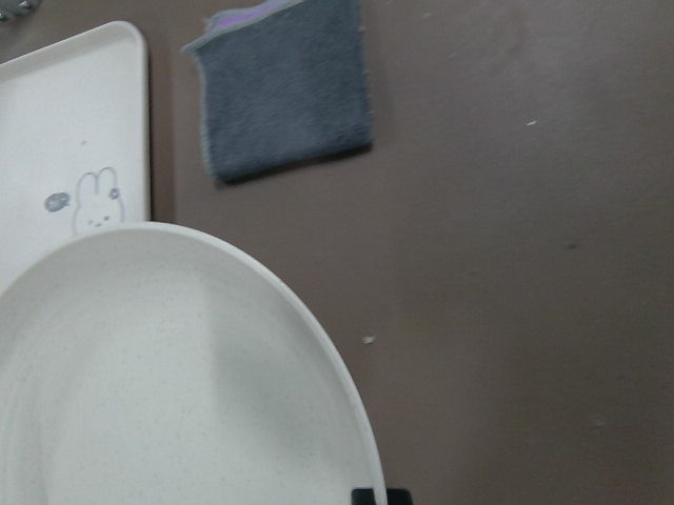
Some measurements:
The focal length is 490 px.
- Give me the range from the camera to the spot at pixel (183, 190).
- roughly 37 cm
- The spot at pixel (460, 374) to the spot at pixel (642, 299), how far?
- roughly 10 cm
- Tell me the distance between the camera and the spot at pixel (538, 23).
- roughly 29 cm
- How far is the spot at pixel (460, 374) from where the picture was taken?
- roughly 28 cm
